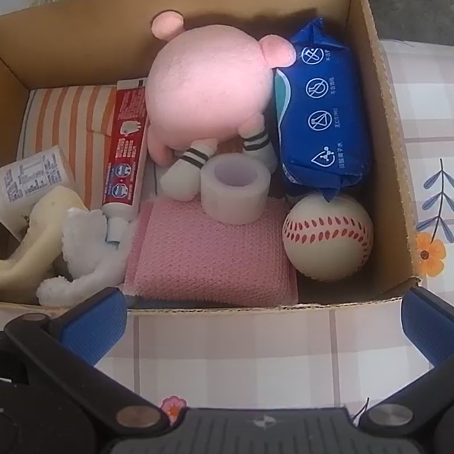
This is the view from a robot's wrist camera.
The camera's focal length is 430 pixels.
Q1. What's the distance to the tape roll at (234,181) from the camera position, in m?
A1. 0.284m

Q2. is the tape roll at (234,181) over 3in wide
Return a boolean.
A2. false

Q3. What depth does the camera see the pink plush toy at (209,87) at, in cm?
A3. 27.6cm

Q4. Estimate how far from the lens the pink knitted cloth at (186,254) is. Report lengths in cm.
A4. 26.9cm

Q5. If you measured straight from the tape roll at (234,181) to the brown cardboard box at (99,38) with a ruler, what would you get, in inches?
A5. 6.4in

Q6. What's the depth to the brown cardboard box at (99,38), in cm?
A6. 31.2cm

